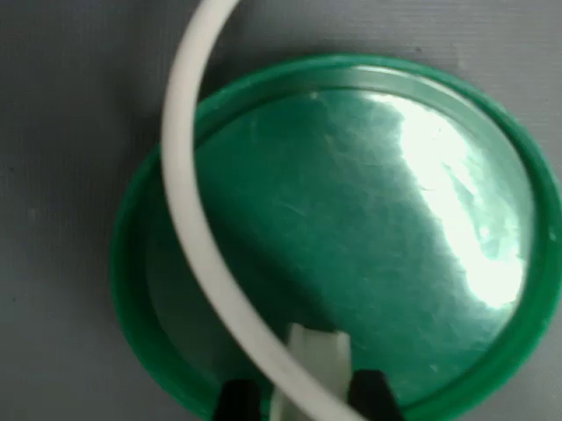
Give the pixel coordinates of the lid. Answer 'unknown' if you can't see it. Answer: <369, 219>
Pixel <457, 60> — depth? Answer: Roughly 4.0 inches
